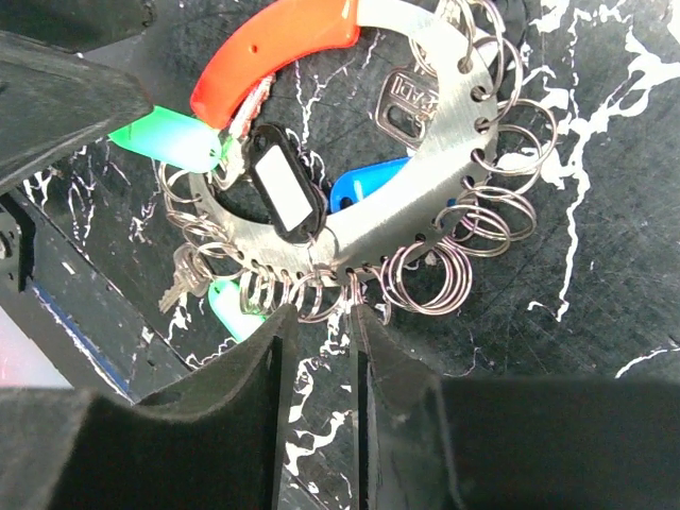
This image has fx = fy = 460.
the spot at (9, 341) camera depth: 39 cm
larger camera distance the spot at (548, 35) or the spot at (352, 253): The spot at (352, 253)
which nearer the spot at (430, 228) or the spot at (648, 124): The spot at (648, 124)
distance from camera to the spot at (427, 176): 14 cm
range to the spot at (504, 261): 14 cm
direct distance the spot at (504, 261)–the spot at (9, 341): 42 cm
